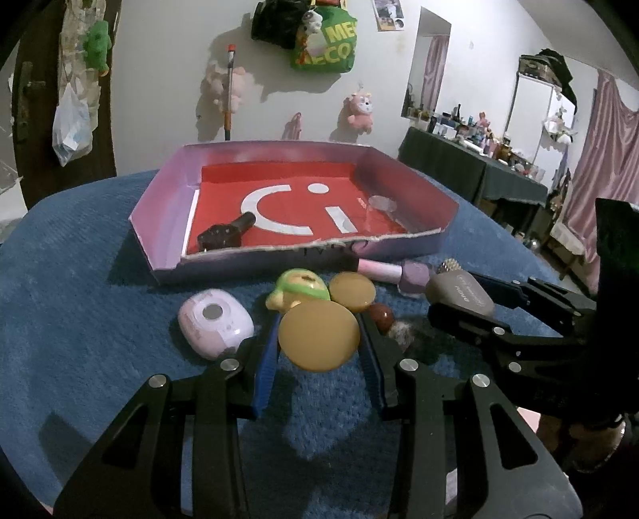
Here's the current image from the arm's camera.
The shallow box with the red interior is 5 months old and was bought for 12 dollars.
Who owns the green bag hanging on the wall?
The photo does not show who owns the green bag, so I cannot tell.
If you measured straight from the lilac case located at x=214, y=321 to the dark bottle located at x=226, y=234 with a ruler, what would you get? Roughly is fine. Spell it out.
Ninety-five millimetres.
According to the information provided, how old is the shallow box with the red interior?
The shallow box is stated to be 5 months old.
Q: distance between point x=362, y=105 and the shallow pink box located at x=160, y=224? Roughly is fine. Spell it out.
One thousand three hundred eighteen millimetres.
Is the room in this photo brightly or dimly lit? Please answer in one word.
Brightly
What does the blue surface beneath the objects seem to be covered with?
Woven or textured fabric
